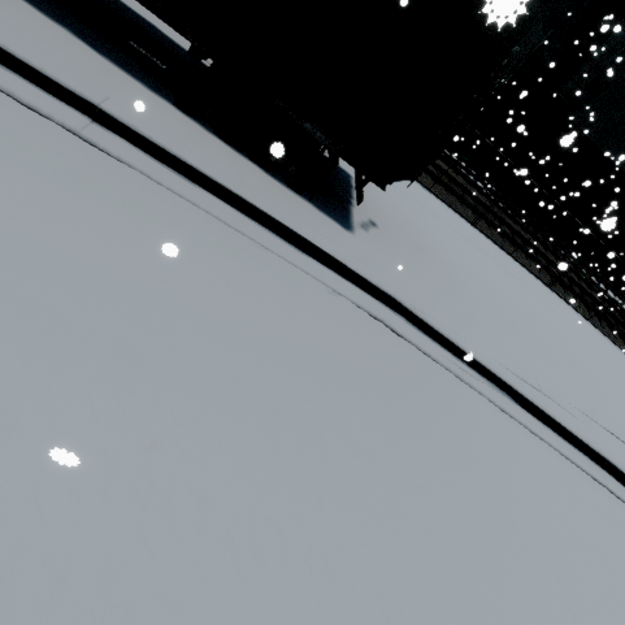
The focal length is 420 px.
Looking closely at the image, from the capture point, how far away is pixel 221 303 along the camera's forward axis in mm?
4158

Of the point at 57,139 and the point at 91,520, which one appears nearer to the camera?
the point at 91,520

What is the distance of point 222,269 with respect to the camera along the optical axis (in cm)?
452

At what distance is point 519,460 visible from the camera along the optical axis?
5918 millimetres

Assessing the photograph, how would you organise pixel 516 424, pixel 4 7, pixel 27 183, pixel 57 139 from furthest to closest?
1. pixel 516 424
2. pixel 4 7
3. pixel 57 139
4. pixel 27 183

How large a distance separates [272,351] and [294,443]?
0.97 meters

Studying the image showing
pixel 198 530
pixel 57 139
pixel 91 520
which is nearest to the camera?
pixel 91 520

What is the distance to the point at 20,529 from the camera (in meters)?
2.08

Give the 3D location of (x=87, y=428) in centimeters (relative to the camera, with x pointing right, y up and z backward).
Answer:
(-146, -74, -260)

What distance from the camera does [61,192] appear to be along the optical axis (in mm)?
3755

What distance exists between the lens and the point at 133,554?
7.65 feet

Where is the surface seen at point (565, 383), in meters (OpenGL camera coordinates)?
(4.96, -1.40, -8.58)

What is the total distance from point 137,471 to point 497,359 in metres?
6.05

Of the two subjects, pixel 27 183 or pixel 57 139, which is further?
pixel 57 139

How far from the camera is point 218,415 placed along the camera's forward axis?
10.8ft

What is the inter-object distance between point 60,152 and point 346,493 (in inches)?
170

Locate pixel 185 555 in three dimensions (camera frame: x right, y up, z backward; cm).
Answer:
(-78, -147, -250)

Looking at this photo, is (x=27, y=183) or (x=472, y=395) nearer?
(x=27, y=183)

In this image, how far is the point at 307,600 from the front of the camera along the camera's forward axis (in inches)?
111

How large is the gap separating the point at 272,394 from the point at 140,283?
155 cm

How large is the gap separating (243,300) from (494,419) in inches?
166

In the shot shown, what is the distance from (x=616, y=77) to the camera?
75.8 feet

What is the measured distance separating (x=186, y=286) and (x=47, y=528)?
91.9 inches
